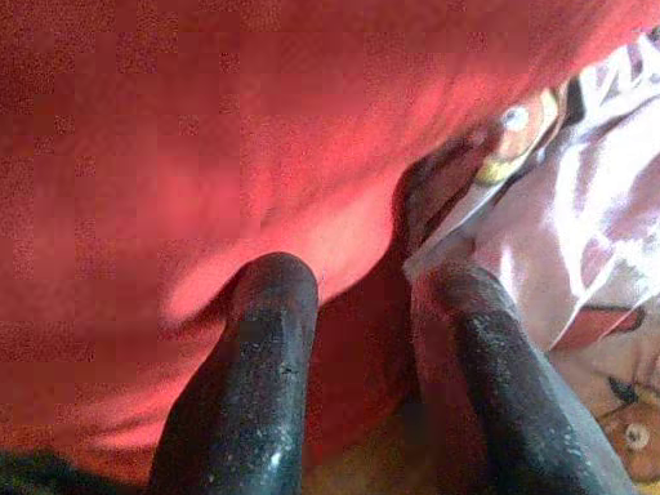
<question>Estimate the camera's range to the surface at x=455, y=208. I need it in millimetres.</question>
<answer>294</answer>
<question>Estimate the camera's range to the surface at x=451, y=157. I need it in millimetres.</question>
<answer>295</answer>
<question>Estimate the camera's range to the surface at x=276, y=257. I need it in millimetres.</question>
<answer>94</answer>
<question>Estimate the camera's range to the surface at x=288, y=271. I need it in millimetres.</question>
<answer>91</answer>
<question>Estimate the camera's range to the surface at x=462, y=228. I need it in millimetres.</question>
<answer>318</answer>
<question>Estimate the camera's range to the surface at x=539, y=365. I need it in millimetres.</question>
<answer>65</answer>
